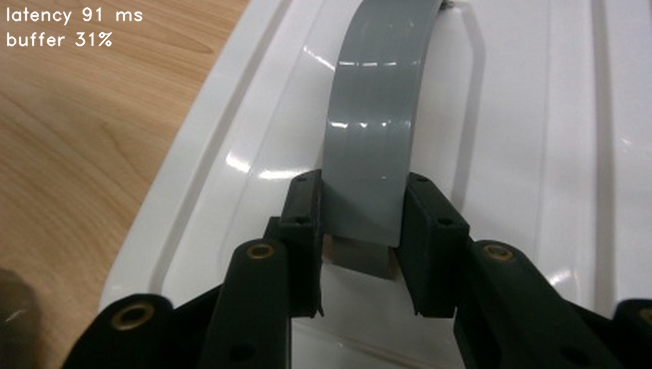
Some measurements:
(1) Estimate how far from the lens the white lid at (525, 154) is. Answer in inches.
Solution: The white lid at (525, 154) sits 5.0 inches from the camera.
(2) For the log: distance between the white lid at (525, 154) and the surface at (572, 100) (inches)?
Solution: In the real scene, the white lid at (525, 154) and the surface at (572, 100) are separated by 1.2 inches, point to point.
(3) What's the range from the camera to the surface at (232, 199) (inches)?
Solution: Measured from the camera, the surface at (232, 199) is 5.3 inches away.
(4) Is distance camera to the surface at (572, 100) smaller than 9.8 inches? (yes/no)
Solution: Yes.
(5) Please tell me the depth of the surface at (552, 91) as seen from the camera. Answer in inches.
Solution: From the lens, the surface at (552, 91) is about 5.2 inches away.
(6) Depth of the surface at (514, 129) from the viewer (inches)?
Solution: The scene depth at the surface at (514, 129) is 5.1 inches.
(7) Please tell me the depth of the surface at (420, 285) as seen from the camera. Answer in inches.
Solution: The camera is separated from the surface at (420, 285) by 3.0 inches.
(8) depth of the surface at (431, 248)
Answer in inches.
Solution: By my estimate, the surface at (431, 248) is 2.8 inches from the camera.
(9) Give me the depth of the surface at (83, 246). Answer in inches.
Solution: The surface at (83, 246) appears at a camera distance of 5.2 inches.
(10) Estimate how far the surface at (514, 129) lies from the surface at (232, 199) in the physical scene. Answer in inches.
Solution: Straight-line distance, the surface at (232, 199) to the surface at (514, 129): 4.5 inches.
